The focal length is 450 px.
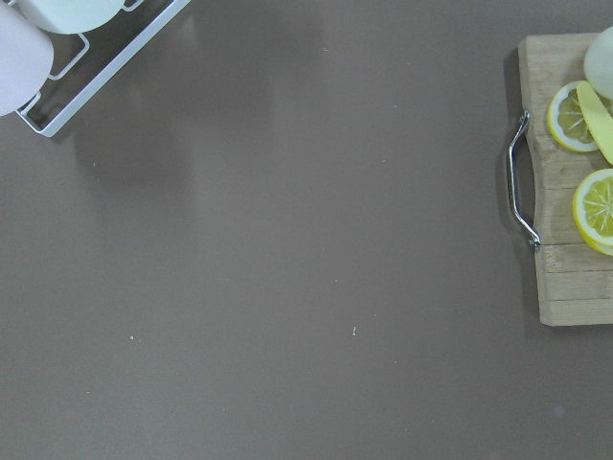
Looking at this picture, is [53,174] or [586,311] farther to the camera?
[53,174]

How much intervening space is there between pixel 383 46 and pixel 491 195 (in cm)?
15.7

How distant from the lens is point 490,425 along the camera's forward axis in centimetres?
36.0

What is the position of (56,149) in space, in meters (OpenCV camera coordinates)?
(-0.217, -0.071, 0.384)

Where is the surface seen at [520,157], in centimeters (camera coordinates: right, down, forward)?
(17.9, -6.3, 37.4)

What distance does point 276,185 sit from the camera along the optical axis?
0.378m

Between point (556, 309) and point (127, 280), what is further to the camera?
point (127, 280)

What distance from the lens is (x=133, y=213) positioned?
1.243ft

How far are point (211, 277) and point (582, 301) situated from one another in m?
0.299

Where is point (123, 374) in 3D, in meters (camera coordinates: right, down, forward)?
(-0.153, 0.118, 0.370)

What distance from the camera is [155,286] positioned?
37.4cm

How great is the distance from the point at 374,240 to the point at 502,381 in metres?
0.154

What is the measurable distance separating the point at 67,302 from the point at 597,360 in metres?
0.441

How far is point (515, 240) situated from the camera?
36.9cm

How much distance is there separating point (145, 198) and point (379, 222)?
0.200m

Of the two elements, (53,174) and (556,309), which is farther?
(53,174)

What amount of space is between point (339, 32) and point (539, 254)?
25.0cm

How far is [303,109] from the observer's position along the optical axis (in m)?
0.381

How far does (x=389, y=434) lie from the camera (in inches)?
14.24

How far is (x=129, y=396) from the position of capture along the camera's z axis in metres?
0.369

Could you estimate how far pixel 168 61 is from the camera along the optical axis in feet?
1.270
